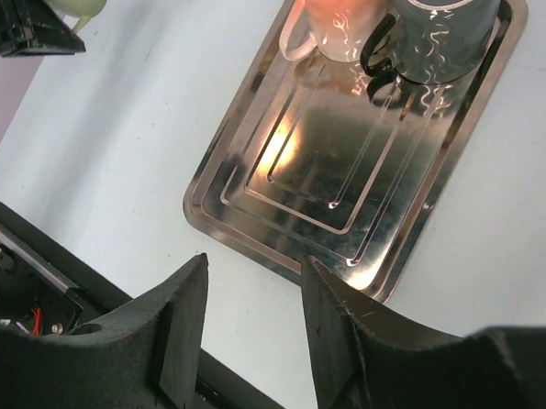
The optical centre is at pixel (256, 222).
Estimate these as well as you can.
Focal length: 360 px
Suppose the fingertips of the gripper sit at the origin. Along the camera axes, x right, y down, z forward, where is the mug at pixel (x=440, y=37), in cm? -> [15.7, -17.3, 14.9]
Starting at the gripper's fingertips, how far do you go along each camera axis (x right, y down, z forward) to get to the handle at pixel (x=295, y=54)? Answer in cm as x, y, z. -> [4.6, -20.9, 25.8]
